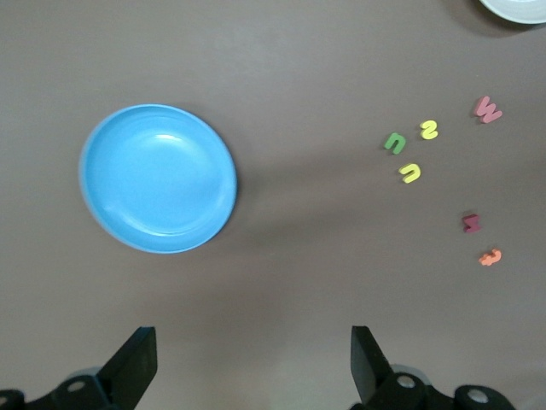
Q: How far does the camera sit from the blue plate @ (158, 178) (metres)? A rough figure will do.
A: 0.44
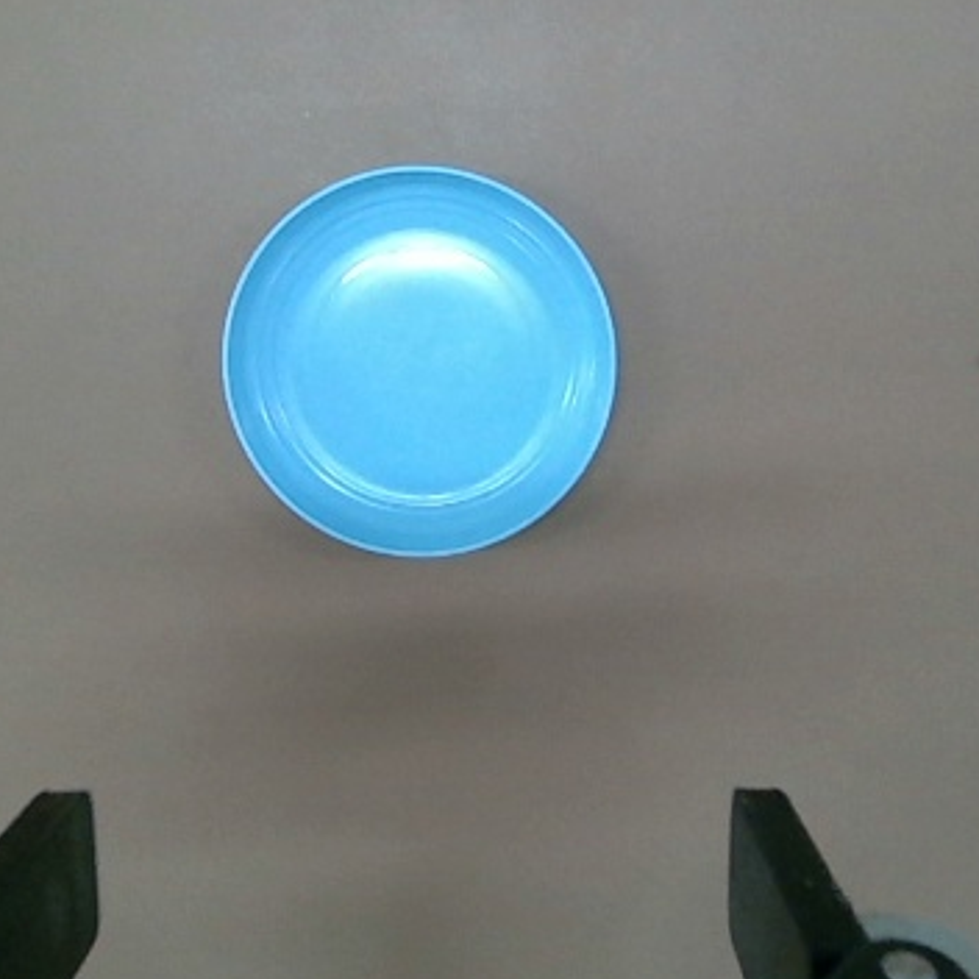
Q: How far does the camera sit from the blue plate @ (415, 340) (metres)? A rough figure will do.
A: 0.56
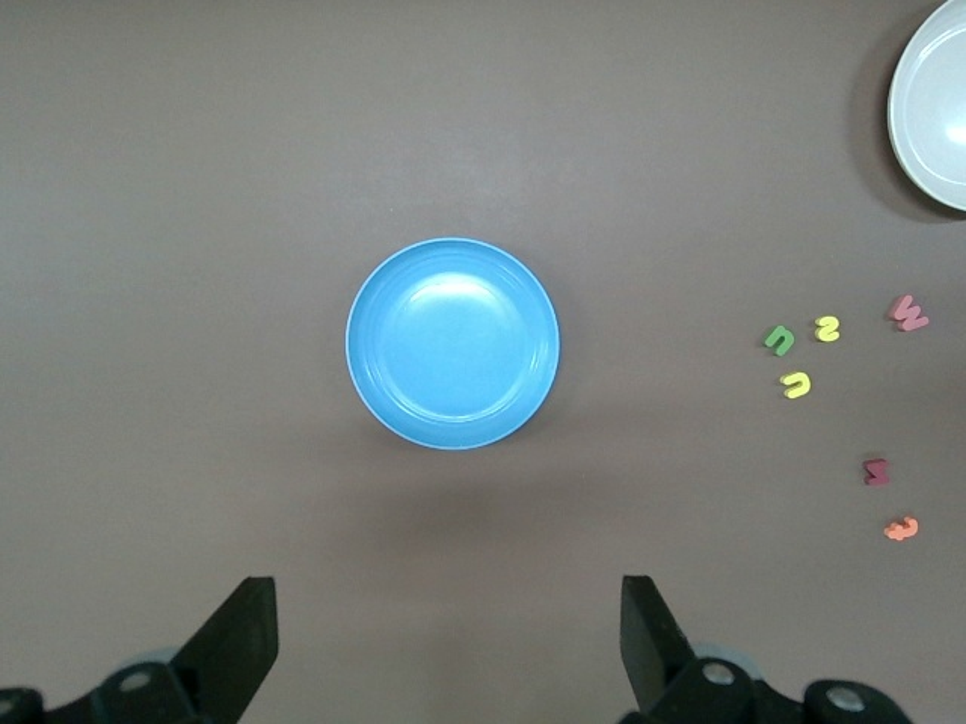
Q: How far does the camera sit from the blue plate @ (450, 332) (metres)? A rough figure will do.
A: 0.56
